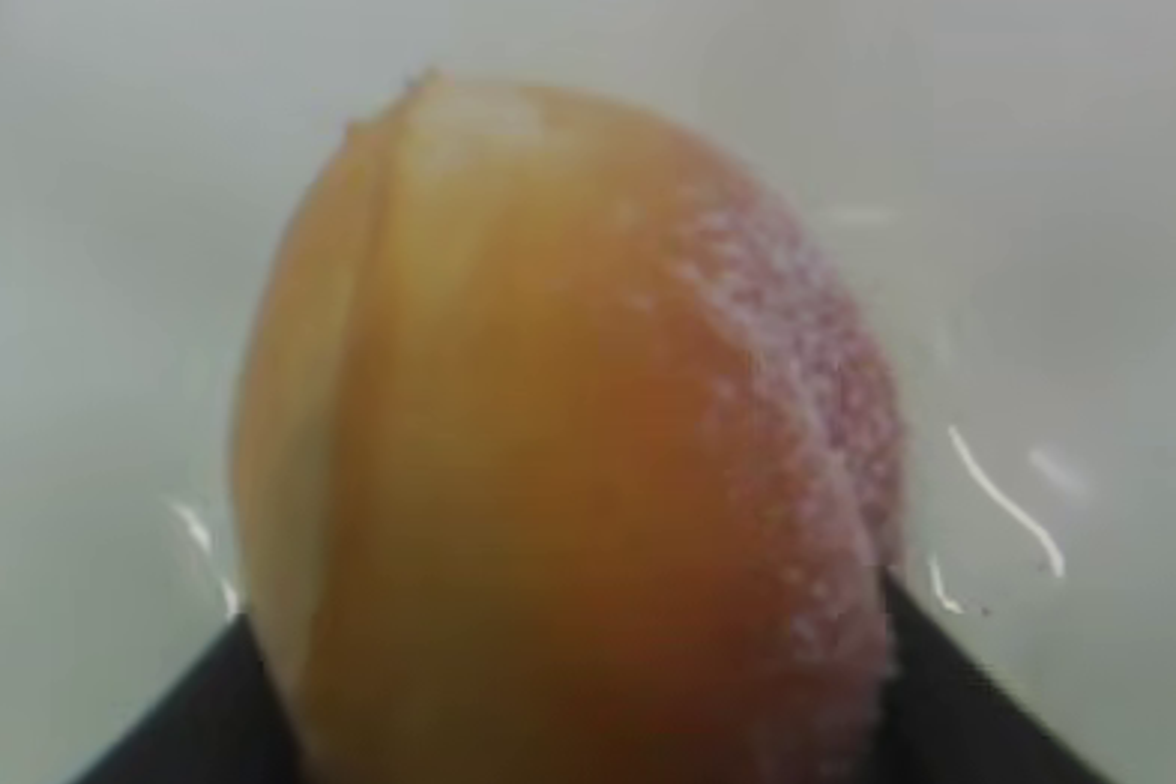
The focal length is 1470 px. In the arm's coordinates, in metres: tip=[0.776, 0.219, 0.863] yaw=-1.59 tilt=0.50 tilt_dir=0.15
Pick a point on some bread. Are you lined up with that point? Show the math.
Bread: pixel (641, 716)
Where the gripper would land: (581, 667)
Offset right in the picture ≈ 0.006 m
Offset up in the picture ≈ 0.002 m
Picture right, in the arm's axes = (cos(yaw), sin(yaw)) = (cos(-1.59), sin(-1.59)) = (-0.019, -1.000)
Picture up, in the arm's axes = (-sin(yaw), cos(yaw)) = (1.000, -0.019)
Move = offset right · picture right + offset up · picture up = 0.006 · (-0.019, -1.000) + 0.002 · (1.000, -0.019) = (0.002, -0.006) m
Goal = tip + move = (0.776, 0.219) + (0.002, -0.006) = (0.778, 0.213) m
Length of the move = √(0.002² + (-0.006)²) = 0.006 m
Lined up (within 0.02 m)? 0.006 < 0.02, so yes
